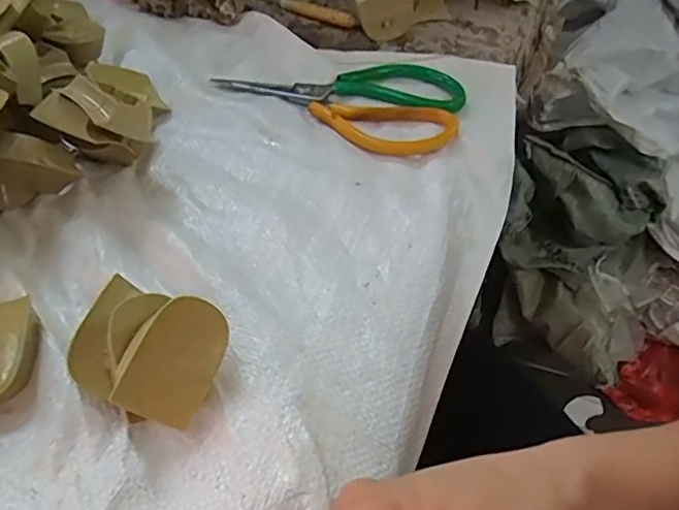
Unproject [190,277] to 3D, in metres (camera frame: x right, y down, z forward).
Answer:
(-0.084, 0.013, 0.336)

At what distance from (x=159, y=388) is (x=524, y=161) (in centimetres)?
67.8

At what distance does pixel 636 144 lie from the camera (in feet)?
2.686

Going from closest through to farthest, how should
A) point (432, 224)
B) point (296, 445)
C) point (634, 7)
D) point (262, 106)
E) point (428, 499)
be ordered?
point (428, 499) → point (296, 445) → point (432, 224) → point (262, 106) → point (634, 7)

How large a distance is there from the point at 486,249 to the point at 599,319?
0.660 m

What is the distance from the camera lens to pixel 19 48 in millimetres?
388

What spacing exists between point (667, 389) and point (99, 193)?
1022 mm

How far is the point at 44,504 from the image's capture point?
26.0 cm

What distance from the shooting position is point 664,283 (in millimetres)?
1013

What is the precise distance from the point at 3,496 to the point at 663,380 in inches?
42.27

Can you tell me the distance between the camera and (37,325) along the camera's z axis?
0.312 meters

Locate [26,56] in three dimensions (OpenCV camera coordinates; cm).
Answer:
(-20.6, -13.1, 39.1)

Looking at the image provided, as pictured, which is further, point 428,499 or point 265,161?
point 265,161

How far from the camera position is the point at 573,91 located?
842 millimetres

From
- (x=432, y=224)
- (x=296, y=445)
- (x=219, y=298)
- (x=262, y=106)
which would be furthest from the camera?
(x=262, y=106)

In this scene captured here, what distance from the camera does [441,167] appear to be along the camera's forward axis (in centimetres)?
41.5

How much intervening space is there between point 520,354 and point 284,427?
0.908 metres

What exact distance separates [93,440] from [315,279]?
0.142m

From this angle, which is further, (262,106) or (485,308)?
(485,308)

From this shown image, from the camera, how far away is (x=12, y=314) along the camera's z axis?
30.6 cm

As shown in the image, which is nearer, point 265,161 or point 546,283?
point 265,161

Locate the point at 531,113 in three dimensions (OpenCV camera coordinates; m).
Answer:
(0.285, -0.210, 0.880)

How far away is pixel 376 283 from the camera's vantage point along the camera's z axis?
1.152ft
